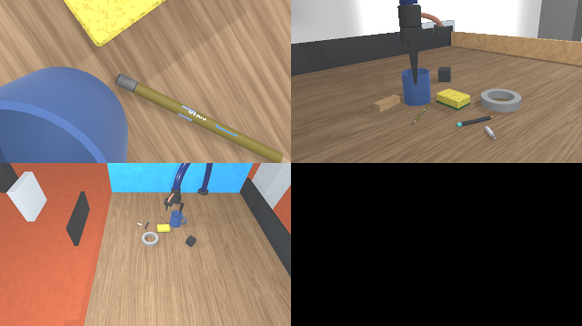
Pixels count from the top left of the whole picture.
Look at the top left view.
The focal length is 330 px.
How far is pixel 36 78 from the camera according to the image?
15.6cm

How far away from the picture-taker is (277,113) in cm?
20.9

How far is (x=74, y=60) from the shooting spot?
199 millimetres

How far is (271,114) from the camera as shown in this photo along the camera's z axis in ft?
0.685

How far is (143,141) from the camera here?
0.687ft
